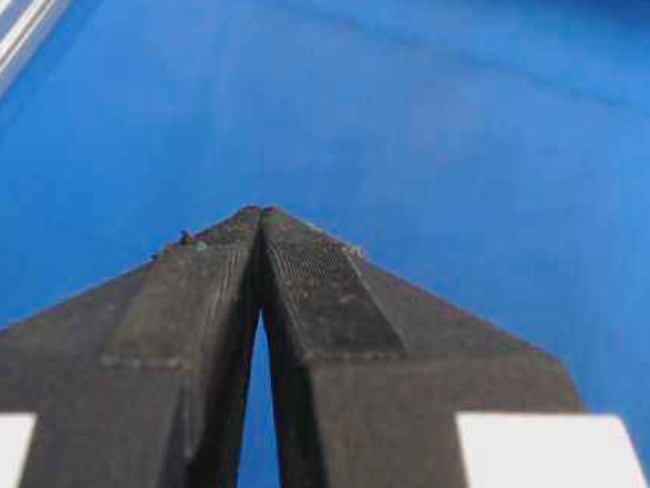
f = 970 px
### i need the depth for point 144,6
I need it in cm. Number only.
30.3

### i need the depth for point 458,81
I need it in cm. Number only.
29.9

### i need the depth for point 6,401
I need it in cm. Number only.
7.0

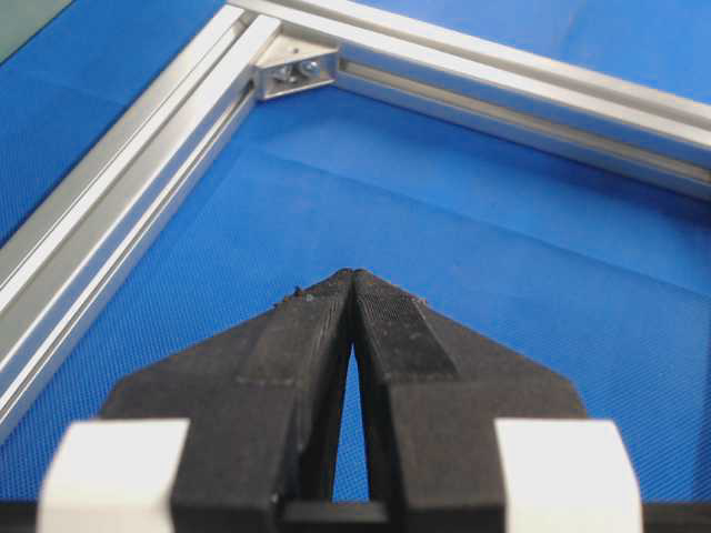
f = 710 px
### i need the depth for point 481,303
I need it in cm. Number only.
26.2

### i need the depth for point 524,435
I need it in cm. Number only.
6.7

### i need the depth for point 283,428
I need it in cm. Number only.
6.8

